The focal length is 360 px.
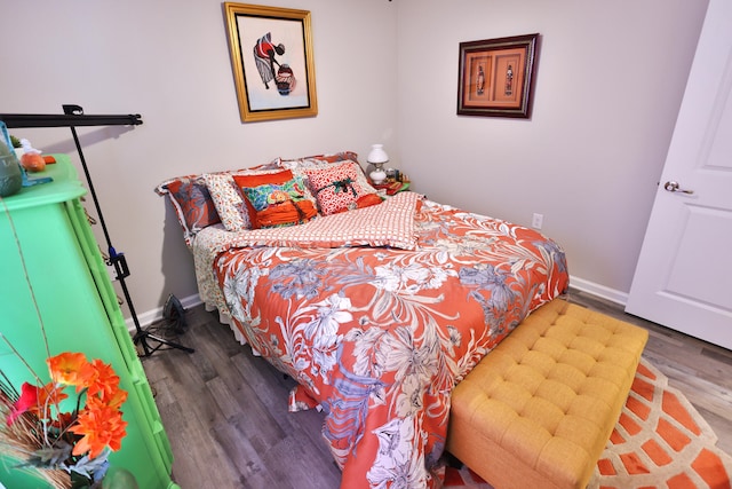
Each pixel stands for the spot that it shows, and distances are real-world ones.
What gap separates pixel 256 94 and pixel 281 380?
1985mm

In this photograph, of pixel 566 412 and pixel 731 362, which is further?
pixel 731 362

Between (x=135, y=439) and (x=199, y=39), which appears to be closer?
(x=135, y=439)

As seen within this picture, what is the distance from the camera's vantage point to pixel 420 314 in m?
1.32

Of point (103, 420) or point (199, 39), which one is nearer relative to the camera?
point (103, 420)

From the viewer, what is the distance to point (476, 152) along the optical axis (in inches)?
120

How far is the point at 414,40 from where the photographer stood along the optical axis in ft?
10.5

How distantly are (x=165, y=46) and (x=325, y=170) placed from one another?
4.03 feet

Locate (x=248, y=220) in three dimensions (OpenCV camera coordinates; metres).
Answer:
(-0.74, -0.15, 2.28)

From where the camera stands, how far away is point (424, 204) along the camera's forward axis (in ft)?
8.38

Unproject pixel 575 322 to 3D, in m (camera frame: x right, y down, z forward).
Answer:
(0.96, 0.36, 1.66)

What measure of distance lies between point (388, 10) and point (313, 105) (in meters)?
1.13

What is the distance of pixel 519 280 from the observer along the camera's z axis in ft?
5.36

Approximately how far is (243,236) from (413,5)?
8.25ft

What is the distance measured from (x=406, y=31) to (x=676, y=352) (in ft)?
10.2

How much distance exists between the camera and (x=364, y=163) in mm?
3473

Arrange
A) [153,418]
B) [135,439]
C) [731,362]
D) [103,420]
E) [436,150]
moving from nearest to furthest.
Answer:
[103,420] < [135,439] < [153,418] < [731,362] < [436,150]

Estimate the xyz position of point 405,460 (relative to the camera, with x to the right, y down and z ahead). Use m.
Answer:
(0.12, 0.68, 1.14)

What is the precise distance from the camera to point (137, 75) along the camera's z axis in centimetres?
216

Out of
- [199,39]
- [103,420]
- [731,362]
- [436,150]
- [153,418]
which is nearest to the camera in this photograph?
[103,420]

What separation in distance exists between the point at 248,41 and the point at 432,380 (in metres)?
2.48

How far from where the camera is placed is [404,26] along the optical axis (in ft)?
10.6

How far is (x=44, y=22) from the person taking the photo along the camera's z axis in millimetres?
1852
